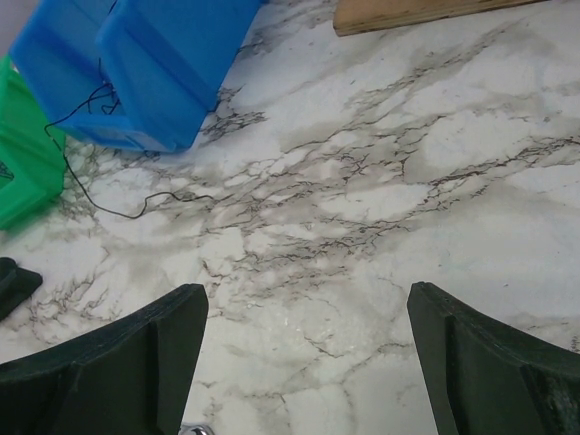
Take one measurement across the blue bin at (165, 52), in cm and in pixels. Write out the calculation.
Actual size ~ 18.0 cm
Opposite edges: (23, 76), (224, 76)
Size in the image = 224 - 23 = 201 px
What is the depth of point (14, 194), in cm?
40.1
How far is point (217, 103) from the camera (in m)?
0.376
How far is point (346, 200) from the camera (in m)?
0.275
